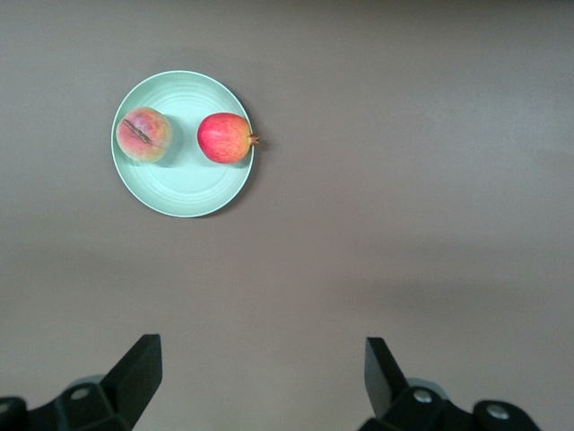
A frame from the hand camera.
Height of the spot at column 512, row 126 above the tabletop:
0.0 cm
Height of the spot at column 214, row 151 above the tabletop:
7.0 cm
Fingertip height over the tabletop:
42.5 cm
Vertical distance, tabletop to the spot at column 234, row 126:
6.9 cm
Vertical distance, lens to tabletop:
57.7 cm
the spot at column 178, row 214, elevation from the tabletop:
1.7 cm
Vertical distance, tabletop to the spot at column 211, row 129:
7.5 cm
